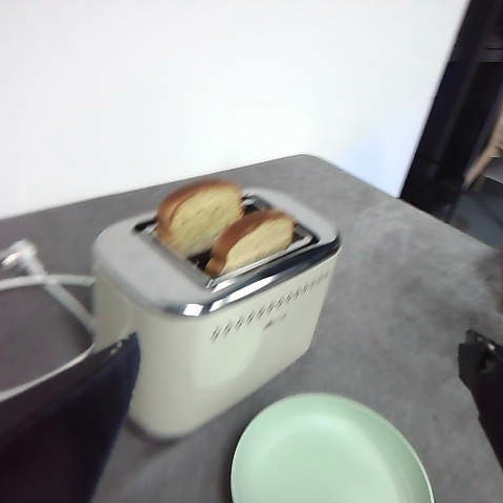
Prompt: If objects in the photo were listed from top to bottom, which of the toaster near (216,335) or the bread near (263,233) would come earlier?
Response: The bread.

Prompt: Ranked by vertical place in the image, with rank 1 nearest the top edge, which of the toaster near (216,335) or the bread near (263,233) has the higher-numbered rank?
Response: The toaster.

